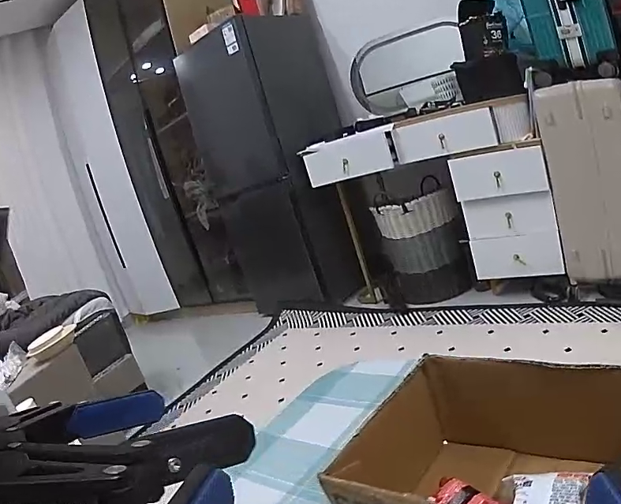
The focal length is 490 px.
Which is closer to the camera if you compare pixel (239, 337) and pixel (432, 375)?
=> pixel (432, 375)
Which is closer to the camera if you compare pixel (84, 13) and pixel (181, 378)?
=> pixel (181, 378)
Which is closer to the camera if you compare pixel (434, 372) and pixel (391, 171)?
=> pixel (434, 372)
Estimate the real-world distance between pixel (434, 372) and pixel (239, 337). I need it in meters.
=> 2.28
